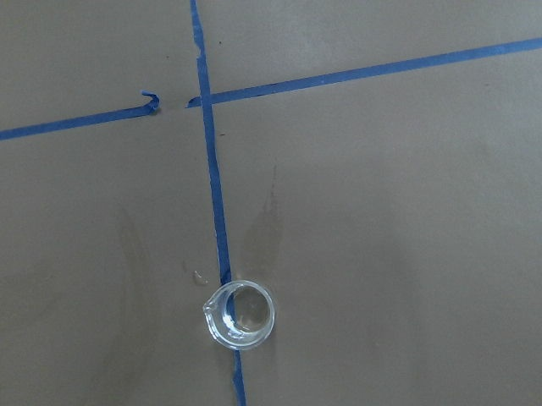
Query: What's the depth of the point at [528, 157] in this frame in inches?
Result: 14 inches
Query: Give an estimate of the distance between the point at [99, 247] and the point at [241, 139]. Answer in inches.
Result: 7 inches
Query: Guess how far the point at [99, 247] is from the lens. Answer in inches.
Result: 14 inches
